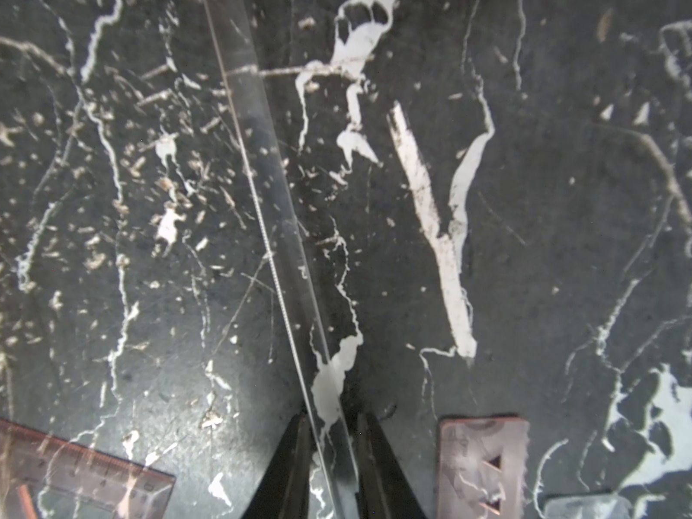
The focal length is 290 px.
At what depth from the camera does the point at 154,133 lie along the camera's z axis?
0.09m

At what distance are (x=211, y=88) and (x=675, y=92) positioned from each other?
5.86 inches

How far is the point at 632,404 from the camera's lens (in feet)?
0.35

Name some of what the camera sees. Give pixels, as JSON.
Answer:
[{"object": "clear ruler", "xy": [274, 225]}]

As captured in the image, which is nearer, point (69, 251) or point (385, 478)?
point (385, 478)

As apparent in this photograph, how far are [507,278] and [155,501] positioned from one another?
139 millimetres

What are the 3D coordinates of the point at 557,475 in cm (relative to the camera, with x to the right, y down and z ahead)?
(7.7, 7.3, 10.8)

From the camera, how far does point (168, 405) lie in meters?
0.09

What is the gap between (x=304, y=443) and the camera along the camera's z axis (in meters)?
0.08

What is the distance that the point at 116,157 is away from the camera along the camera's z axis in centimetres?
8.6

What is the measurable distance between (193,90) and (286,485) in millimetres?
102

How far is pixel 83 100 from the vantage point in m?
0.08

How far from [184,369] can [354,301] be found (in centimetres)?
5.9

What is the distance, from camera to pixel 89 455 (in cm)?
9.2

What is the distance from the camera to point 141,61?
3.33 inches

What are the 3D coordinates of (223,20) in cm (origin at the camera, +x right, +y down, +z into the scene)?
(-3.7, -6.6, 8.6)

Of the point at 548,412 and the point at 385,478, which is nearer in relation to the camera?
the point at 385,478

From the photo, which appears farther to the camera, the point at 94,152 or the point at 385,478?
the point at 94,152
